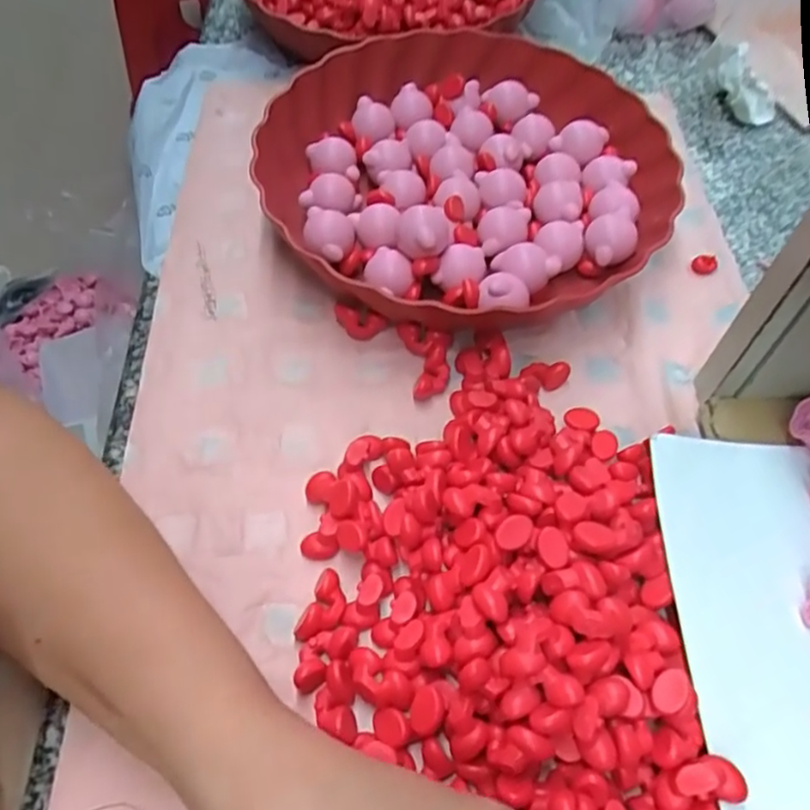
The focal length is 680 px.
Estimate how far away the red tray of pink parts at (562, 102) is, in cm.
41.0
